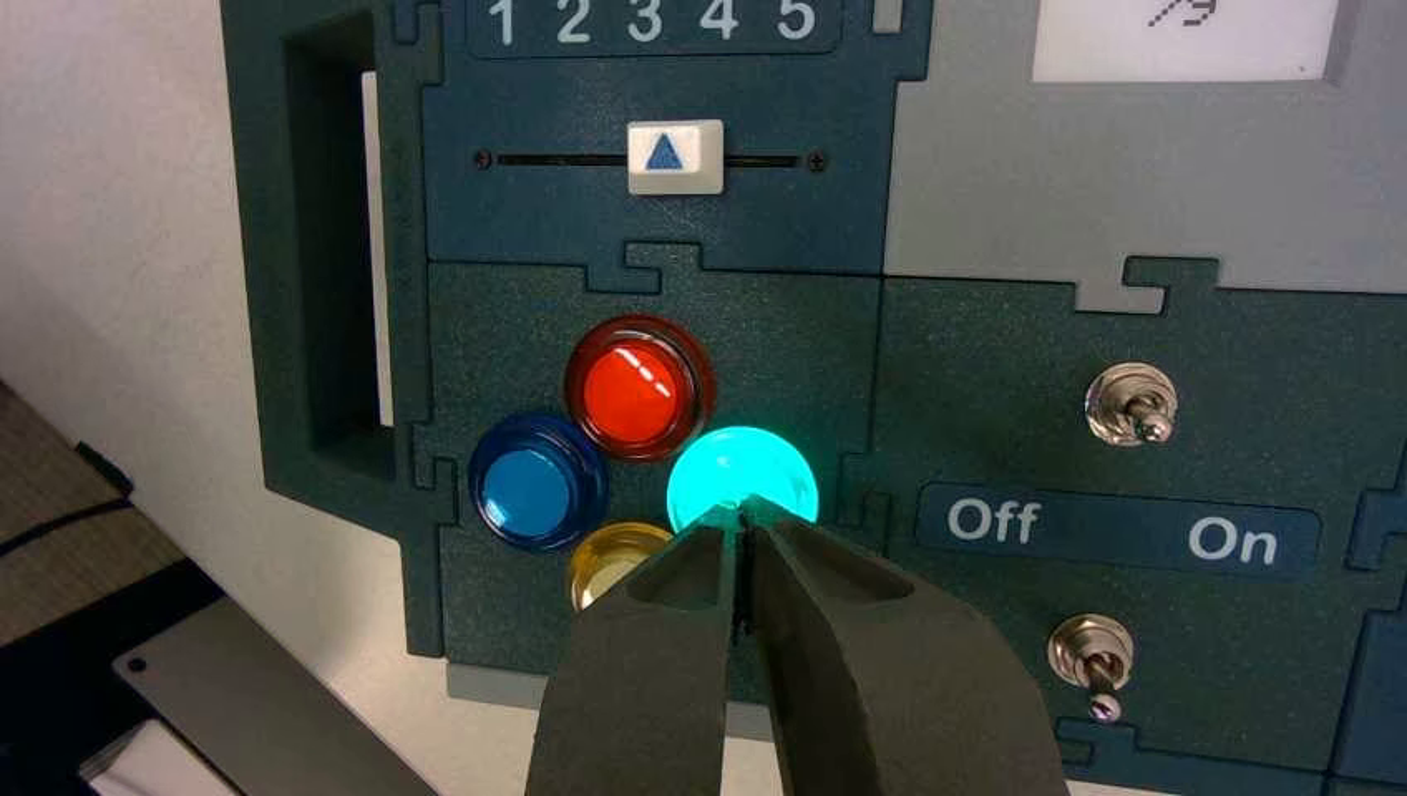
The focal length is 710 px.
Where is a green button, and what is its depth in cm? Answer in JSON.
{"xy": [740, 470], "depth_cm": 15.2}
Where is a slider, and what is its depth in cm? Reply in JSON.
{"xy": [676, 158], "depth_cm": 13.5}
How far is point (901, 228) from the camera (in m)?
0.142
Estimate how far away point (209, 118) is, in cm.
24.9
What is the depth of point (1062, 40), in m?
0.132
